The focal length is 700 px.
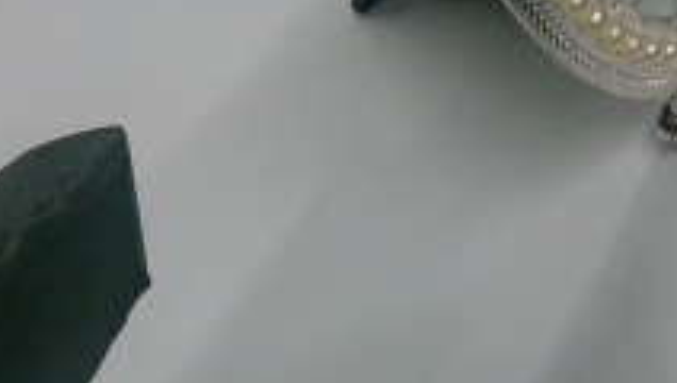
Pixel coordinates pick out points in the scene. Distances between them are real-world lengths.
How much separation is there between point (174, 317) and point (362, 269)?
0.173 ft

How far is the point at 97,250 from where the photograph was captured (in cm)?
8.5

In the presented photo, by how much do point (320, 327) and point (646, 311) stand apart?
79 millimetres

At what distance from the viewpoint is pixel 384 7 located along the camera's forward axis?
0.236 metres

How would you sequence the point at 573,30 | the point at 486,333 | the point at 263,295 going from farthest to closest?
the point at 263,295 > the point at 486,333 > the point at 573,30

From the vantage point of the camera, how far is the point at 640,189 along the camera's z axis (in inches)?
6.71

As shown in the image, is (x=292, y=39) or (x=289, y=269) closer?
(x=289, y=269)

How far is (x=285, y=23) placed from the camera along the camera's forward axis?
9.68 inches

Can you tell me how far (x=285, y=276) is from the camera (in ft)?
0.616

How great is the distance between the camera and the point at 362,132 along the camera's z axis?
208 millimetres

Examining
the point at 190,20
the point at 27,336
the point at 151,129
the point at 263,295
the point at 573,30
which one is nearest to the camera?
the point at 27,336

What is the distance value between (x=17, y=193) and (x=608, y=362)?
0.124 metres

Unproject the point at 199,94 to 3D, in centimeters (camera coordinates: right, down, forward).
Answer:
(-4.6, -3.3, 23.8)

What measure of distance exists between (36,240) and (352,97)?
0.495ft

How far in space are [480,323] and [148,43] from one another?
166mm

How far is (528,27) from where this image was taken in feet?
0.450

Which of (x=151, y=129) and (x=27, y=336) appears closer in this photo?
(x=27, y=336)

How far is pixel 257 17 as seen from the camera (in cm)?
25.2

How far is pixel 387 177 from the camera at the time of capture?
196 millimetres

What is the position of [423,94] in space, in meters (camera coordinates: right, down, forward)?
(0.026, -0.030, 0.210)

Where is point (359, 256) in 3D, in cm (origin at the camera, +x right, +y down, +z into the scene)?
(0.6, 1.7, 18.4)

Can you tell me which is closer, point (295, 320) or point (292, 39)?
point (295, 320)

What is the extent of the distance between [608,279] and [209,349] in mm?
102
